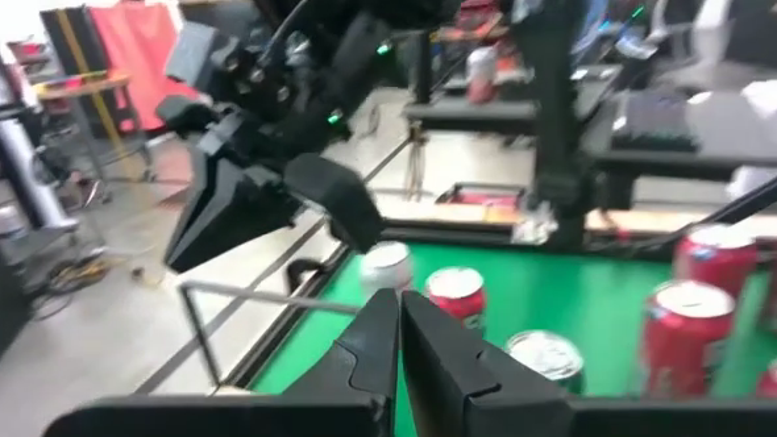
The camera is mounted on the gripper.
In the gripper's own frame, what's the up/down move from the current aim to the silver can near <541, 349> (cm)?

down by 14.7

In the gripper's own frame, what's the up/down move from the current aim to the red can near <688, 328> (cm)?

down by 14.4

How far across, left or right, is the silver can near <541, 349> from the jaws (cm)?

right by 13.4

